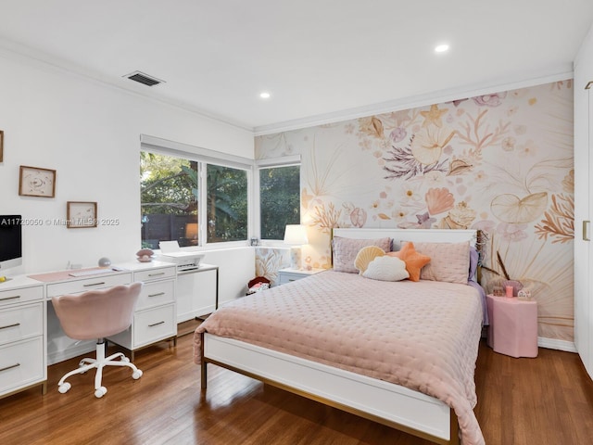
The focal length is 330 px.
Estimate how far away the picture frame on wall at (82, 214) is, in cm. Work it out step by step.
Endpoints: (66, 214), (97, 214)
Physical size ≈ 28.3 cm
Apparent size = 97 − 66 = 31 px
Depth = focal length × physical size / apparent size = 330 × 28.3 / 31 = 301.3 cm
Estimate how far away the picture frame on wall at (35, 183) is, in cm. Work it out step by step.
Endpoints: (19, 181), (56, 181)
Physical size ≈ 30.6 cm
Apparent size = 56 − 19 = 37 px
Depth = focal length × physical size / apparent size = 330 × 30.6 / 37 = 272.9 cm
